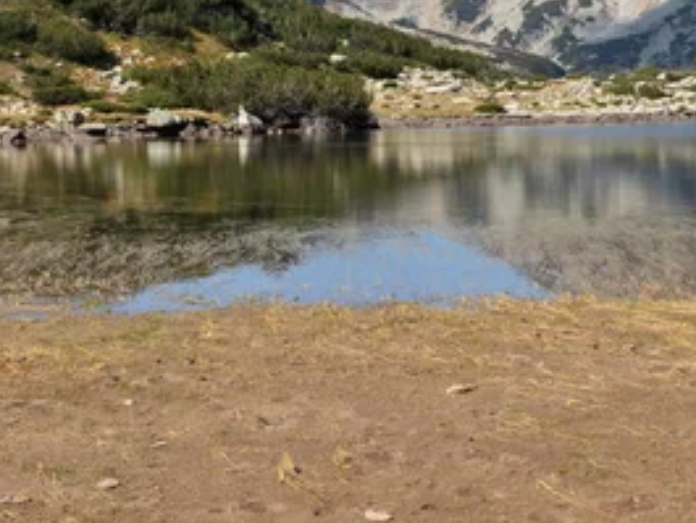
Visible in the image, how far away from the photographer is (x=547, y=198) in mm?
48151

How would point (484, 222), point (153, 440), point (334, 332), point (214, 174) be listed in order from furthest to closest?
point (214, 174) → point (484, 222) → point (334, 332) → point (153, 440)

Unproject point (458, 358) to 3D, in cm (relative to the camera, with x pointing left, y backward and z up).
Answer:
(-176, -1650, -157)

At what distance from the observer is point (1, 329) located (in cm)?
1879

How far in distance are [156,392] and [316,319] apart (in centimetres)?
630

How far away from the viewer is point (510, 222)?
129ft

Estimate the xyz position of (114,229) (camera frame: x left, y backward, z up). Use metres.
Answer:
(8.69, -35.46, 1.14)

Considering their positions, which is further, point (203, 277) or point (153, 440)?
point (203, 277)

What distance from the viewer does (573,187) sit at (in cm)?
5336

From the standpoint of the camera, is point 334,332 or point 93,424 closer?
point 93,424

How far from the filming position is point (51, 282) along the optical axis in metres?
25.3

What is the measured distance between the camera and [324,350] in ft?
56.0

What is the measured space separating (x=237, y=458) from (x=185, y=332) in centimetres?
757

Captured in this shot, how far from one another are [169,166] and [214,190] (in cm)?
1514

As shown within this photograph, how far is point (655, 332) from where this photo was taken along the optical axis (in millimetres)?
18610

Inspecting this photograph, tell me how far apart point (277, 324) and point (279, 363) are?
342 cm

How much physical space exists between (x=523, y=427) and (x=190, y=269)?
1682 centimetres

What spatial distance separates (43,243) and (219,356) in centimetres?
1768

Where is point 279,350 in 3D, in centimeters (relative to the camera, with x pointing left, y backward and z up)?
(121, -1701, -154)

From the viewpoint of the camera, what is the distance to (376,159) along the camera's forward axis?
74276mm

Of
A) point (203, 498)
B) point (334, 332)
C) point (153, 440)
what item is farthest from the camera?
point (334, 332)

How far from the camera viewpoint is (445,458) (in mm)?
11528

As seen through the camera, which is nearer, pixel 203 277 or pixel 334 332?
pixel 334 332
